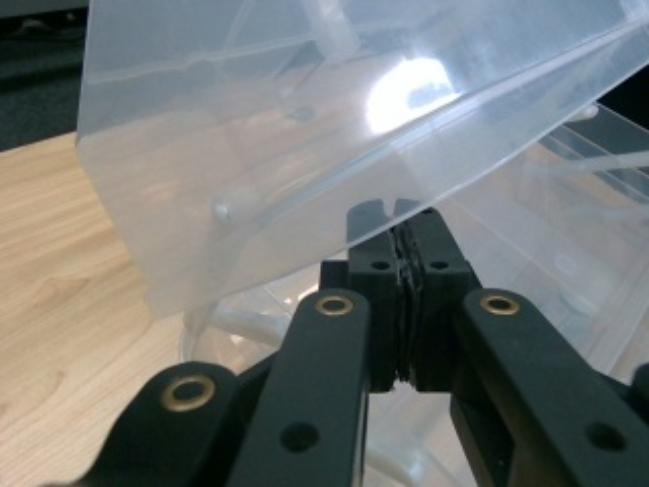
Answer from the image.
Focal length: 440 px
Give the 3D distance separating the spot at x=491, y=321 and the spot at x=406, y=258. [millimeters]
29
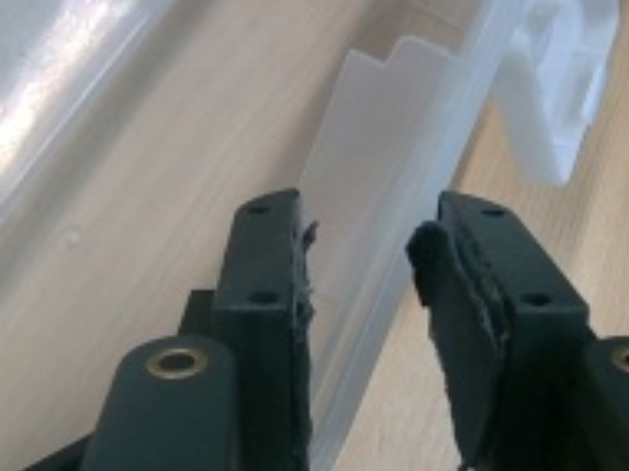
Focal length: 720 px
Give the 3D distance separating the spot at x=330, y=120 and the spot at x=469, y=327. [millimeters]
147
